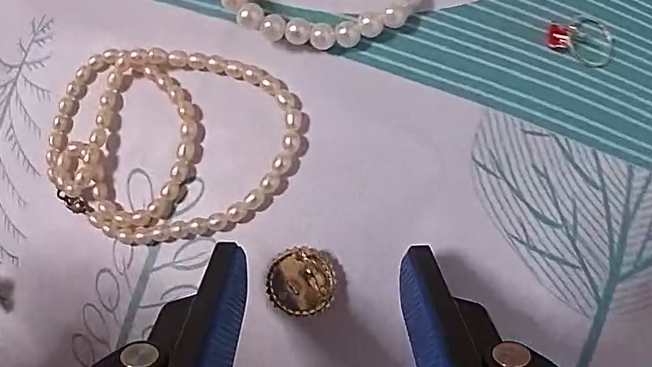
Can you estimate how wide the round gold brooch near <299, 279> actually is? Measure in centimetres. It measures about 1.9cm.
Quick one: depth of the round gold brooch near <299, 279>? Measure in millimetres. 133mm from the camera.
